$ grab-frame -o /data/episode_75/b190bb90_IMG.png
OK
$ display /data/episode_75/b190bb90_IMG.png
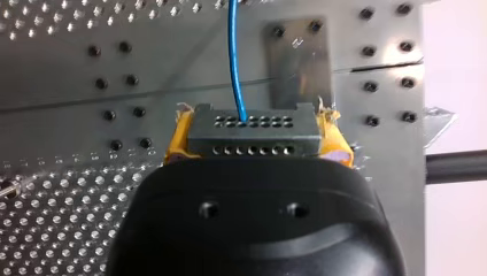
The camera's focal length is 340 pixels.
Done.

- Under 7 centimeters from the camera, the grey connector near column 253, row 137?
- No
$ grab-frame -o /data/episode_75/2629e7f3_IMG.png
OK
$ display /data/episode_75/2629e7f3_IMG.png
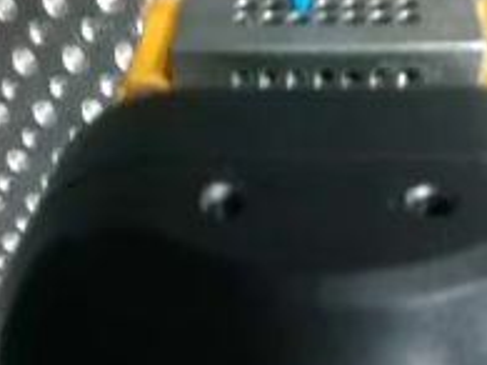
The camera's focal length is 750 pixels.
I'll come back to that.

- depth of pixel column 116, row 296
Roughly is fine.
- 7 centimeters
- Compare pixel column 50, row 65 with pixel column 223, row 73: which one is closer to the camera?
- Pixel column 223, row 73
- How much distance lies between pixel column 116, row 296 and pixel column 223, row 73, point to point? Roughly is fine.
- 5 centimeters
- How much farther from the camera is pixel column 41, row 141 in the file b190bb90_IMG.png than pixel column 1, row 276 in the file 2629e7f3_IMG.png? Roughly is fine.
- 5 centimeters
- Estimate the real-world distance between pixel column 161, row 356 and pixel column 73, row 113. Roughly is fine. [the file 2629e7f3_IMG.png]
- 20 centimeters
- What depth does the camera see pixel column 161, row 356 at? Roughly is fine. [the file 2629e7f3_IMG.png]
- 7 centimeters
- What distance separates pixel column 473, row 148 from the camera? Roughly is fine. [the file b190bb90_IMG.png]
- 34 centimeters
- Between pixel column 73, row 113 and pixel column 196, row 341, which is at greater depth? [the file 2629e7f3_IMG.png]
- Pixel column 73, row 113
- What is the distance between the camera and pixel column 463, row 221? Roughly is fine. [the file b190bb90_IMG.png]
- 35 centimeters
